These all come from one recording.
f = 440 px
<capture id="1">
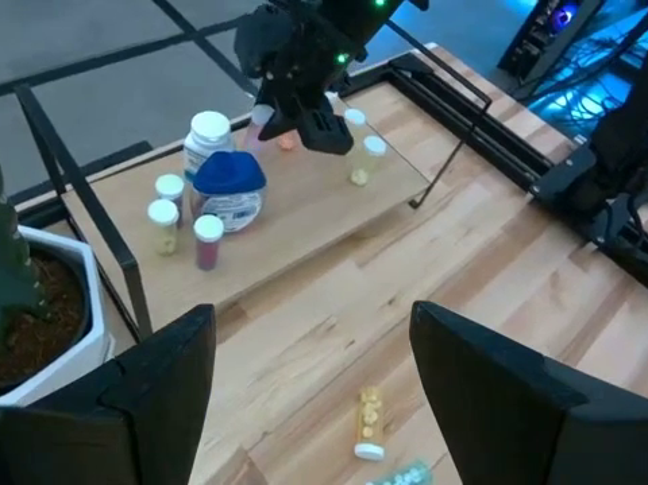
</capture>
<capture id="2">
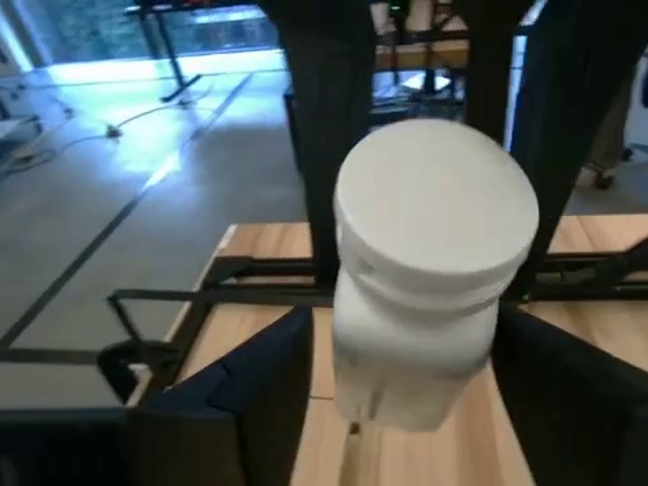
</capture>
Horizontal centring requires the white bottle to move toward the left.
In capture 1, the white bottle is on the left.
